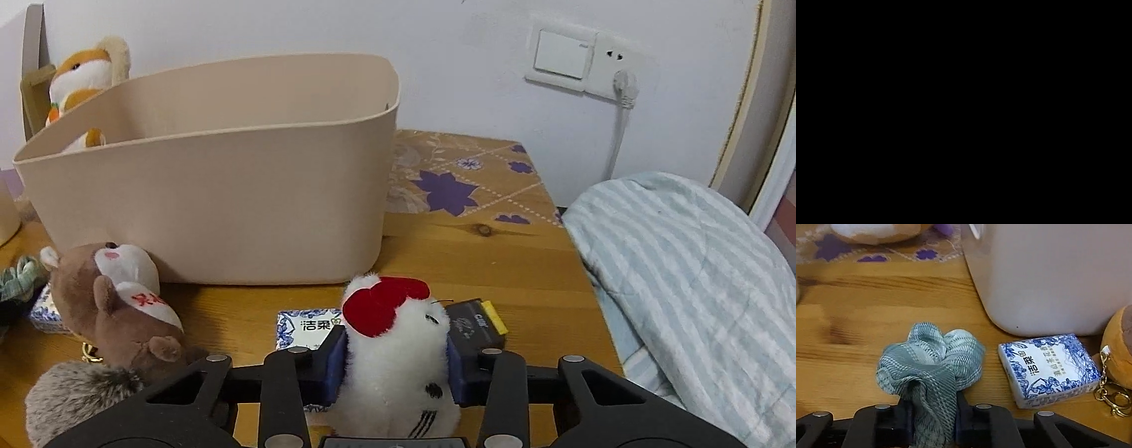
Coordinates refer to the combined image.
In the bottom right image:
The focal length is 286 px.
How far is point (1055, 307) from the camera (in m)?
0.19
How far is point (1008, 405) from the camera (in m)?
0.18
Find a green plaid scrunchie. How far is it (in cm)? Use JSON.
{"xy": [929, 365], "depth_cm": 12.4}
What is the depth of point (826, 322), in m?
0.23
